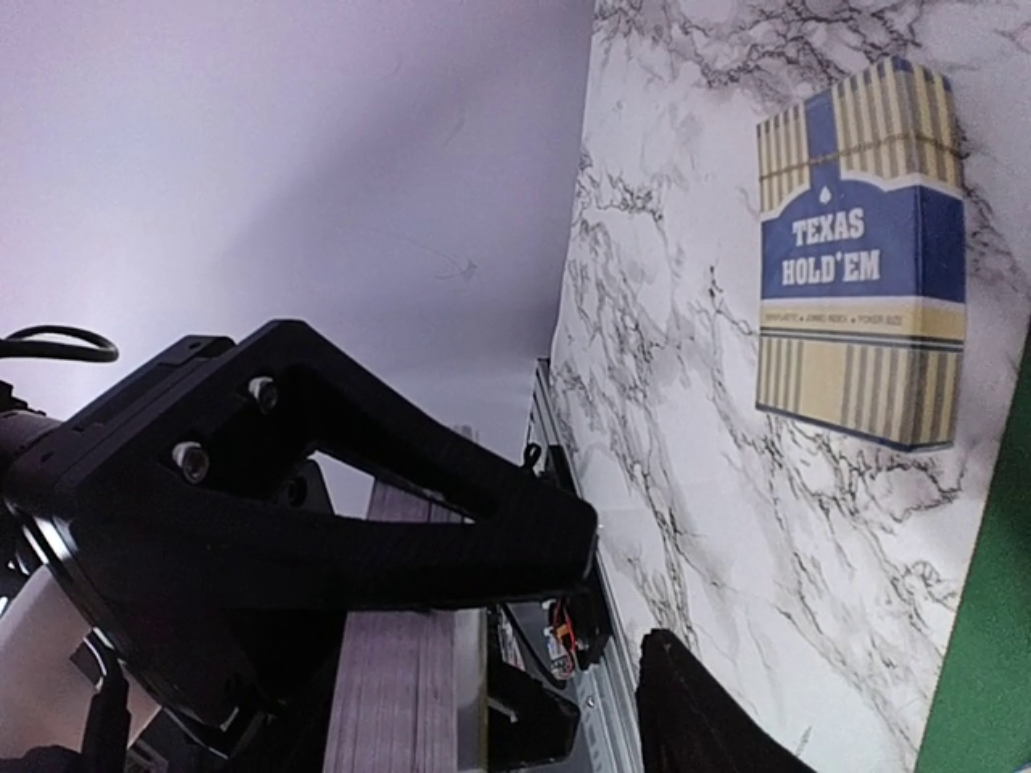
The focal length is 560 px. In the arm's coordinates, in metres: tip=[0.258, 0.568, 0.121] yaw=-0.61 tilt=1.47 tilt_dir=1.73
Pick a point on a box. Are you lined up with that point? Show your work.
Box: at (861, 173)
Spot straight below the gripper: (508, 663)
Offset right in the image ~ 0.033 m
Offset up in the image ~ 0.100 m
Image right, in the arm's axes = (cos(yaw), sin(yaw)) = (cos(-0.61), sin(-0.61)) = (0.820, -0.573)
Image up, in the arm's axes = (-sin(yaw), cos(yaw)) = (0.573, 0.820)
Move = offset right * image right + offset up * image up = 0.033 * (0.820, -0.573) + 0.100 * (0.573, 0.820) = (0.084, 0.063) m
New position = tip + move = (0.258, 0.568) + (0.084, 0.063) = (0.342, 0.631) m
Distance to move = sqrt(0.084**2 + 0.063**2) = 0.105 m
Lined up (within 0.02 m)? 0.105 >= 0.02, so no
